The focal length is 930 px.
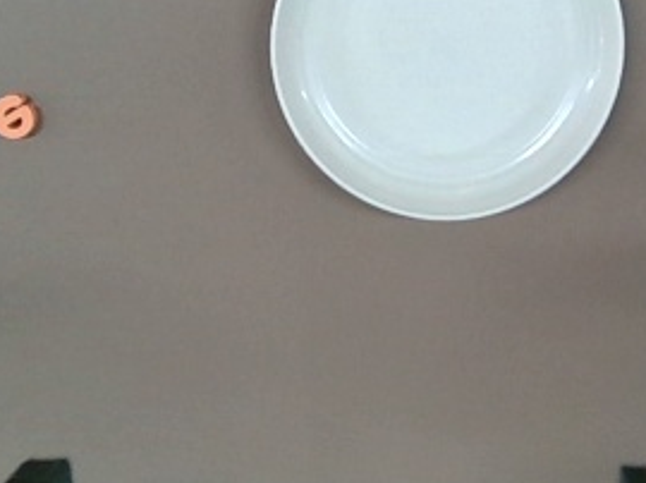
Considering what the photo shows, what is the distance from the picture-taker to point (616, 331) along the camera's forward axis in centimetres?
57.8

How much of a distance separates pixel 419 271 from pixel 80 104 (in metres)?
0.23

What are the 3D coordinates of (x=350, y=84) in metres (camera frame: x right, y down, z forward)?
(0.017, -0.092, 0.538)

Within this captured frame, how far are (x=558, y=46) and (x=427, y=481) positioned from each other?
0.982 ft

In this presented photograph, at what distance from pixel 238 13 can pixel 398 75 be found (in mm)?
100

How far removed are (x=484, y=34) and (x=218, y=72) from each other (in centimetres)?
15.8

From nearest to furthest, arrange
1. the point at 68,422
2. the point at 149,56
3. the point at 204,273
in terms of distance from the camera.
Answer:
1. the point at 149,56
2. the point at 204,273
3. the point at 68,422

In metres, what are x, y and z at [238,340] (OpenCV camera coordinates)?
(-0.053, 0.062, 0.606)

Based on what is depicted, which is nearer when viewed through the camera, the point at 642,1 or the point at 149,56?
the point at 642,1

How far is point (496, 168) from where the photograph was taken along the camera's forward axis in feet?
1.78

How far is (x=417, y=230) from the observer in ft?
1.87

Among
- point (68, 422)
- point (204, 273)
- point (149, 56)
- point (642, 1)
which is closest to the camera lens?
point (642, 1)

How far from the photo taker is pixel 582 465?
0.61 meters

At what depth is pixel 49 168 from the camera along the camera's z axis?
580 millimetres

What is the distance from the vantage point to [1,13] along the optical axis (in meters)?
0.55

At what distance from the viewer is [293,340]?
60.2 centimetres

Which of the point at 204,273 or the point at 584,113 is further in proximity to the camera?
the point at 204,273

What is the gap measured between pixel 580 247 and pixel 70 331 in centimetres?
32.6

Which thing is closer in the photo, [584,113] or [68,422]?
[584,113]

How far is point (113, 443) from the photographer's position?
0.64m

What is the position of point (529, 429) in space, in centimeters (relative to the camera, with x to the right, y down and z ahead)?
(13.5, 12.2, 60.7)

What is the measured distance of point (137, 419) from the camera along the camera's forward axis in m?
0.63

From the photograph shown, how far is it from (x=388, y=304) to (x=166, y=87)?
0.19 meters
